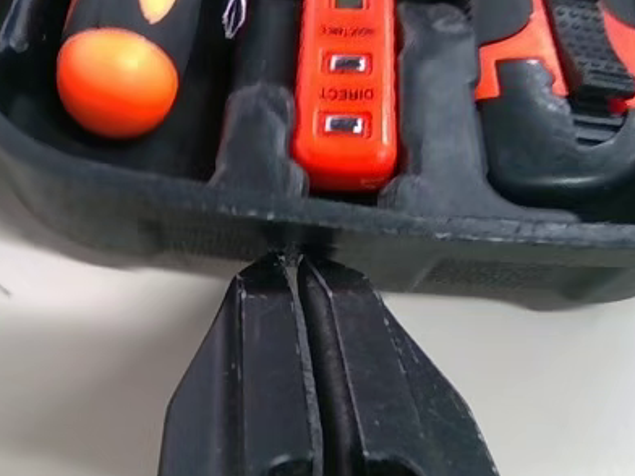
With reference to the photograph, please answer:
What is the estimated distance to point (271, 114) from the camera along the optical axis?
0.107 m

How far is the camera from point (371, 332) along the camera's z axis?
0.240 ft

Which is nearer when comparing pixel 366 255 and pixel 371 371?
pixel 371 371

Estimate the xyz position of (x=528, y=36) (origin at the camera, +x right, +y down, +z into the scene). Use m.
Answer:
(0.039, -0.038, 0.125)

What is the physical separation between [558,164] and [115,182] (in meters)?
0.073

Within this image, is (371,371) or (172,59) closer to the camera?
(371,371)

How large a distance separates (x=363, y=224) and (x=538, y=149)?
4.1 centimetres

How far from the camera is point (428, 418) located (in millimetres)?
64

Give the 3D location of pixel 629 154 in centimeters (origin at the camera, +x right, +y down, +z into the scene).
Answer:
(5.3, -1.4, 11.6)

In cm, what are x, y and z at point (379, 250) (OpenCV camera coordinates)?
(0.9, 0.2, 9.7)

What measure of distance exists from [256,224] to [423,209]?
2.9 cm

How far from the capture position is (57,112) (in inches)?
4.32

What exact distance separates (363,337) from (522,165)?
0.057m

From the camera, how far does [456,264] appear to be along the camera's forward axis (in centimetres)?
10.6

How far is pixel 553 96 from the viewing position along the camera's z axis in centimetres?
11.9

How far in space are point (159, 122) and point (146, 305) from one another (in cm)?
3.3

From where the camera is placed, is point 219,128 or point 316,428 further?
point 219,128

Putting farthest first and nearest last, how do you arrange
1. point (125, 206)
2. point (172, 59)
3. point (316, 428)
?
point (172, 59) > point (125, 206) > point (316, 428)

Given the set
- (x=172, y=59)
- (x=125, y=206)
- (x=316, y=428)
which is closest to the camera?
(x=316, y=428)

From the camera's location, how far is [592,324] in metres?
0.120

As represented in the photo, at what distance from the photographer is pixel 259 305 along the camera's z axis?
7.7 centimetres

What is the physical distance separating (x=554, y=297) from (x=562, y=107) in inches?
1.32

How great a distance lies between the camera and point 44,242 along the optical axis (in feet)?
0.350
